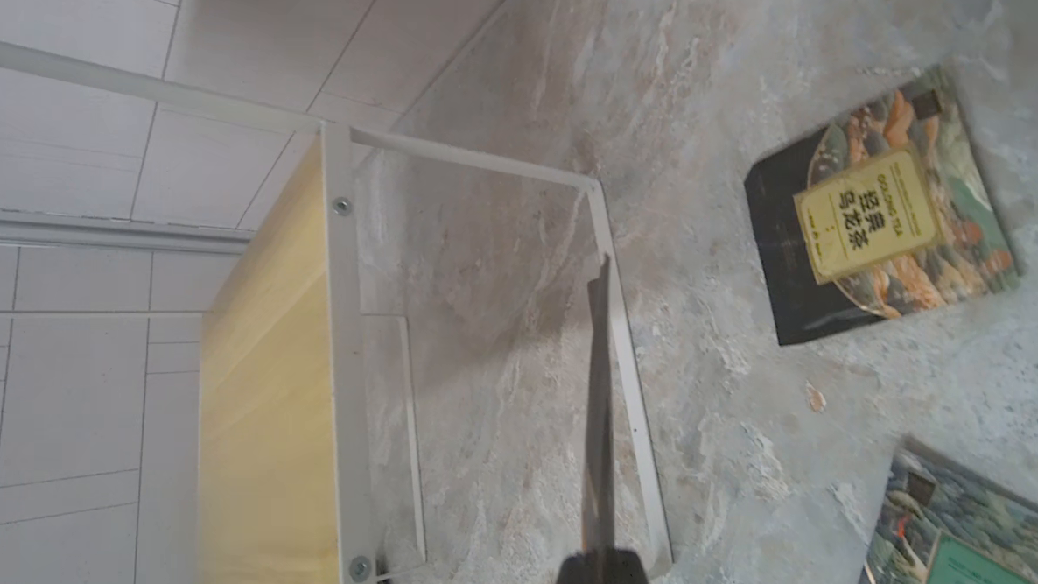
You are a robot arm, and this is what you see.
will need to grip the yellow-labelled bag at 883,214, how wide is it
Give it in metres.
0.091 metres
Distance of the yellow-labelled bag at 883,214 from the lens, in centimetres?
23.1 centimetres
